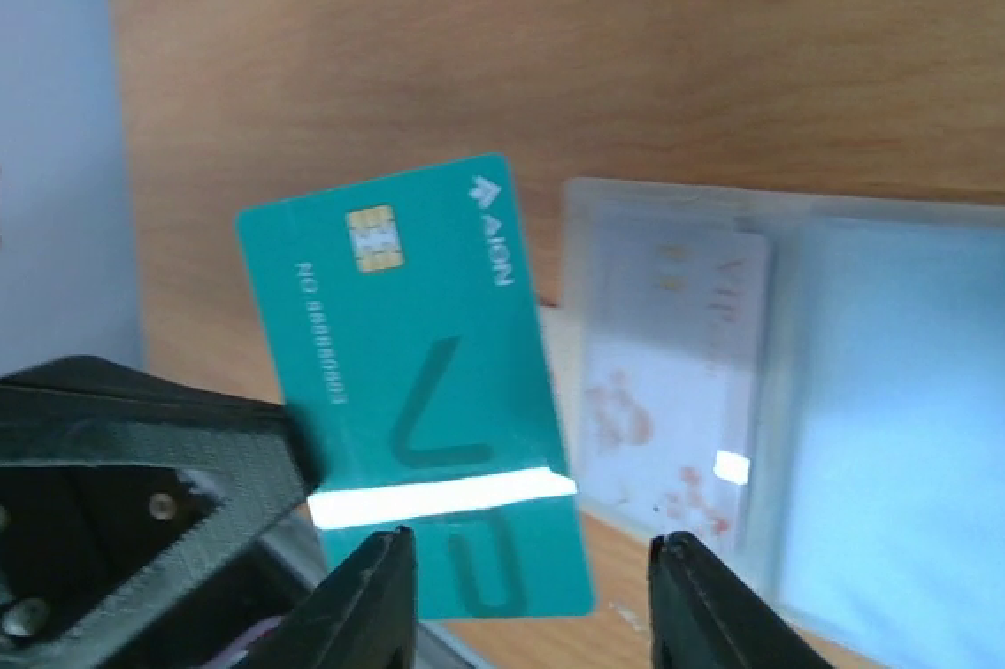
### From where the camera stands, is the thin credit card at pixel (393, 282) or the white VIP card at pixel (676, 282) closer?
the thin credit card

